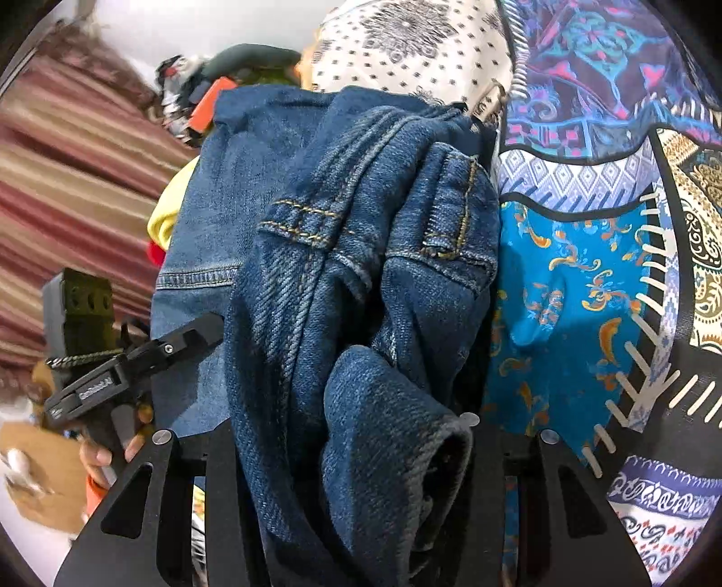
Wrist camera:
Tell me the distance between the camera and the point at (187,160). I need it in centimetres. Leave out the unit. -> 115.7
Tell me the distance between the camera and the point at (121,265). I need it in centimetres. Leave out the unit. -> 99.5
Tell me the distance between the camera and the point at (317,406). I need it in centimetres. Leave out the unit. -> 7.6
Tell me the distance between the camera and the point at (396,76). I need it in centimetres. Leave out the unit. -> 19.4
Tell me the distance between the camera and the point at (287,70). I need it in centimetres. Leave out the unit. -> 100.5
Tell me the distance between the camera and the point at (302,408). I need it in centimetres. Leave out the unit. -> 7.5
